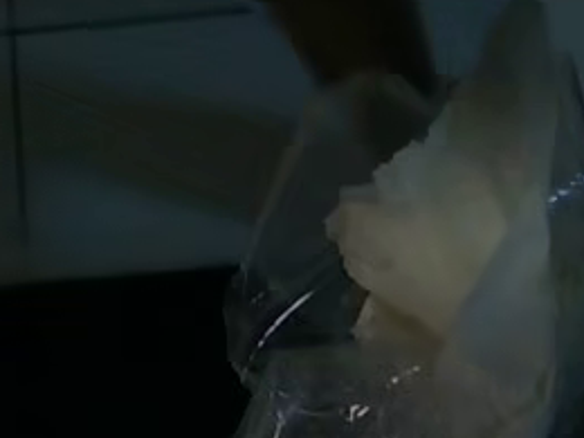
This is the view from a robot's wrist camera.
- Give me the range from the camera to pixel <99, 126>. I need it in millimeters. Digits only.
= 671
- Give me the range from the camera to pixel <77, 183>. I need it in millimeters. Digits only.
= 667
- Give me the range from the camera to pixel <21, 95>. I need it in millimeters. Digits only.
= 682
- Give me the range from the camera to pixel <108, 115>. I need it in millimeters. Digits only.
= 672
- Give me the range from the camera to pixel <497, 432>. I need it in millimeters. Digits only.
= 83
- Give me the range from the camera to pixel <360, 257>. I need it in millimeters. Digits only.
= 99
